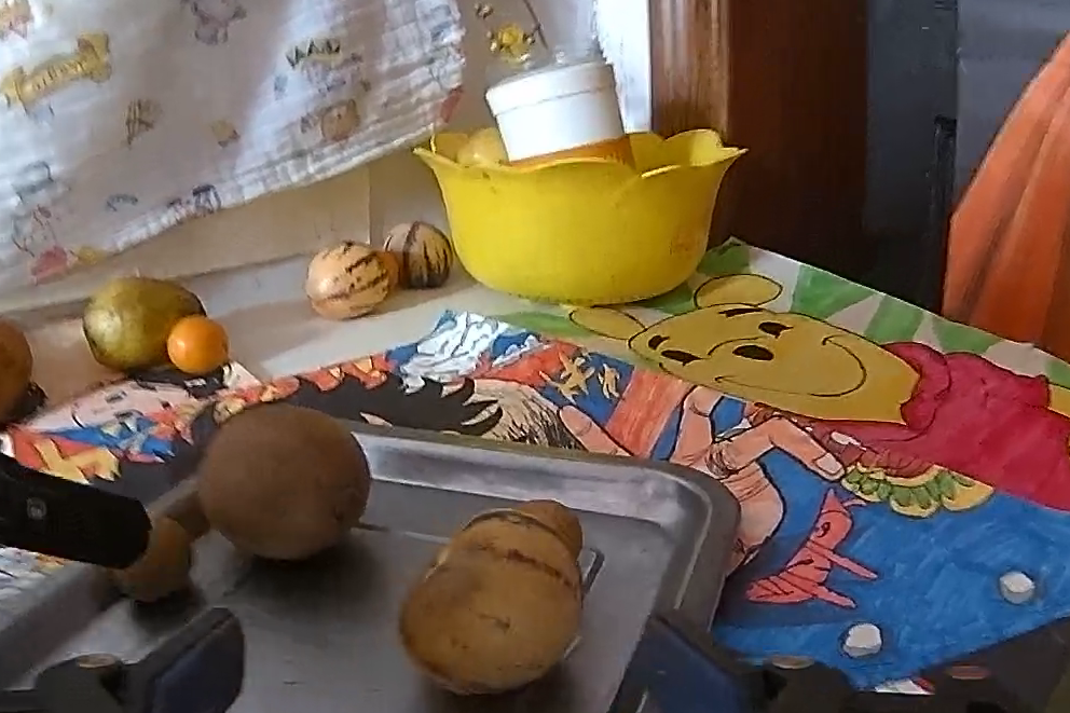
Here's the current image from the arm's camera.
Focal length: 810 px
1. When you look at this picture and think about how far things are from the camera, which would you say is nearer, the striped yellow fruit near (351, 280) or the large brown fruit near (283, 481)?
The closer one is the large brown fruit.
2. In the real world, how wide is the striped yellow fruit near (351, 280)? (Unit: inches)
Probably around 2.1 inches.
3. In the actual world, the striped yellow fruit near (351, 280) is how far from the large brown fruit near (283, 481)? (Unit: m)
It comes to 0.259 meters.
